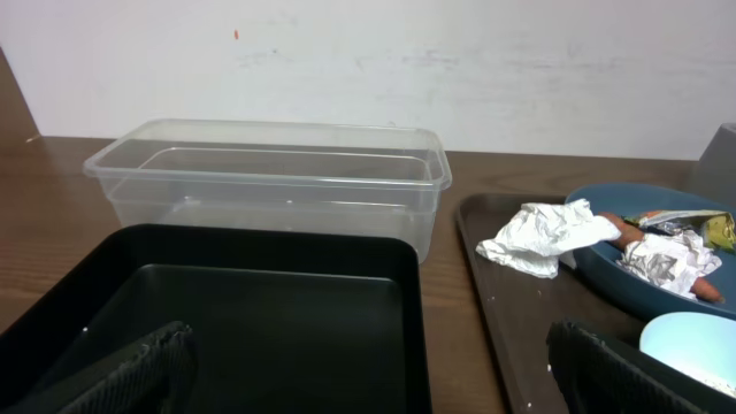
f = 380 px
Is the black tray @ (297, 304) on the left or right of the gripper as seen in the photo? Left
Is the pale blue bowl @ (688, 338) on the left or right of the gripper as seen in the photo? Right
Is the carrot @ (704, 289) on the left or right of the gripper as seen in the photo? Right
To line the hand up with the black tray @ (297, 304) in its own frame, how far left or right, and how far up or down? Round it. Left 2 in, down 6 in
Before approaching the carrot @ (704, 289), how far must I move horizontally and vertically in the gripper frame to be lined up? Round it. Right 12 in, down 5 in
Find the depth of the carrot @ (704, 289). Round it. 13 in
